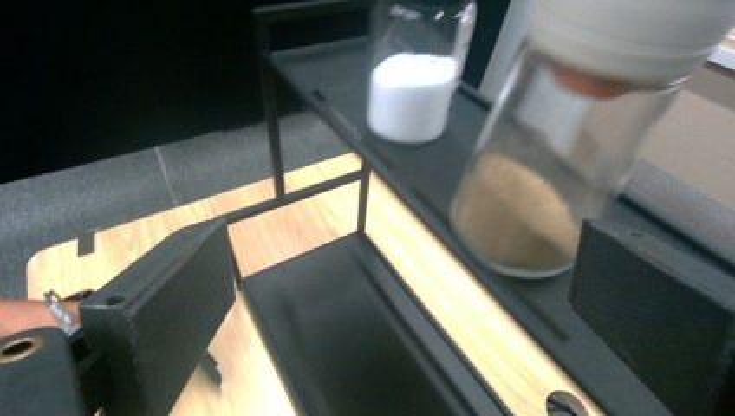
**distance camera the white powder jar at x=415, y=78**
From where the picture was taken, the white powder jar at x=415, y=78 is about 23.4 cm away.

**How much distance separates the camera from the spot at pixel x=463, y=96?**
The photo places the spot at pixel x=463, y=96 at a depth of 32.4 cm.

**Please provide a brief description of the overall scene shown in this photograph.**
A black metal rack with two levels stands on a light wooden table, and its upper shelf holds two clear jars, one containing white powder and the other a brown granular substance. The dark jaws of a gripper appear at the left and right of the view, with the jar of brown contents near the right jaw. Part of a person's arm is visible at the left edge, and a grey floor and a dark area lie in the background.

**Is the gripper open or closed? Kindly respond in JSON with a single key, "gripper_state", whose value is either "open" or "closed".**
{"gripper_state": "open"}

